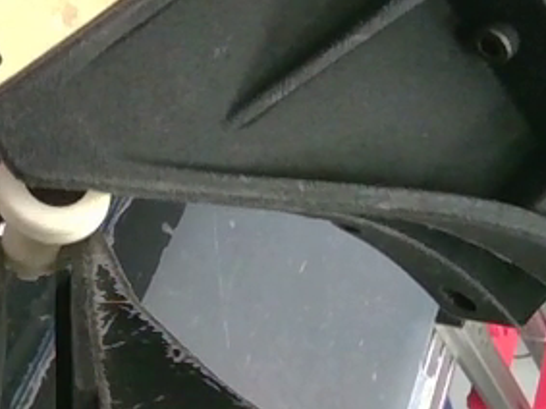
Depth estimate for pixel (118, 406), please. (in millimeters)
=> Depth: 74 millimeters.
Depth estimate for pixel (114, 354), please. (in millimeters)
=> Depth: 90 millimeters.
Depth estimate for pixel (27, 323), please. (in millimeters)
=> Depth: 395 millimeters.
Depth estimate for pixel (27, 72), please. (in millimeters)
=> Depth: 112 millimeters.
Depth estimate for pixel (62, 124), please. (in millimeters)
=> Depth: 113 millimeters.
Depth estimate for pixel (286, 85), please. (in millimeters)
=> Depth: 125 millimeters.
